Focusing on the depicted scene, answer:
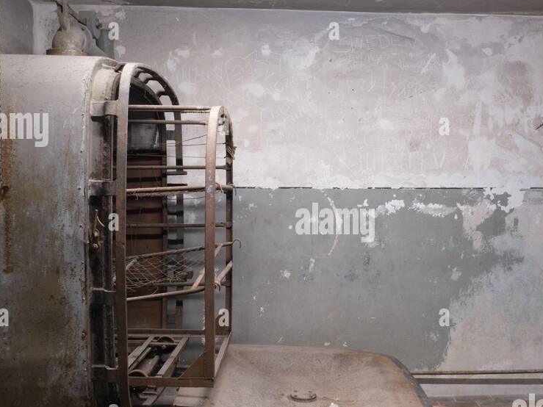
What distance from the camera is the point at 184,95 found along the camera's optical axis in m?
5.08

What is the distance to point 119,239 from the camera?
9.62 ft

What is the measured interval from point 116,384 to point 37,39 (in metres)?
3.41

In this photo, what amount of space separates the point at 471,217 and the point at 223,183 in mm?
2250

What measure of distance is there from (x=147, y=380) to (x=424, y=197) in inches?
117

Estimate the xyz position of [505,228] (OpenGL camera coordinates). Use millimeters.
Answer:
(2148, -221, -4941)

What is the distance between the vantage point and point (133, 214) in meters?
4.65

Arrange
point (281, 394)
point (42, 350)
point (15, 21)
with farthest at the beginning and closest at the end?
point (15, 21), point (281, 394), point (42, 350)

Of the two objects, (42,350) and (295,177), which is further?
(295,177)

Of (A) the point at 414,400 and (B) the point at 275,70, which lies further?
(B) the point at 275,70

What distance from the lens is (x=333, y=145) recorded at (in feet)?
16.5

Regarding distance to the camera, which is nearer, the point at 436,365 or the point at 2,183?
the point at 2,183

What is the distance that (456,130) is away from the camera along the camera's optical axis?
4994 mm

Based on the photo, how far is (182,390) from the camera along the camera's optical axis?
334 cm

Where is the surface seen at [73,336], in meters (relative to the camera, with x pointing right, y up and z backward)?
(-1.00, -0.68, -2.94)

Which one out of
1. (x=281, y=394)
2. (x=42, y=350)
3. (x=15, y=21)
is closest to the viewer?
(x=42, y=350)

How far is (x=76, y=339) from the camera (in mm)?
2941

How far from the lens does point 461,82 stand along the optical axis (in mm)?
5015

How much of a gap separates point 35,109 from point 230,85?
2.25 m

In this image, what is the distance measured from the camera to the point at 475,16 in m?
5.04

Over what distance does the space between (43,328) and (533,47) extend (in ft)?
15.0

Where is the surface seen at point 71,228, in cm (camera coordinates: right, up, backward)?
(-99, -13, -295)

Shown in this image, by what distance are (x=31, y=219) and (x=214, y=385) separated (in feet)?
4.69
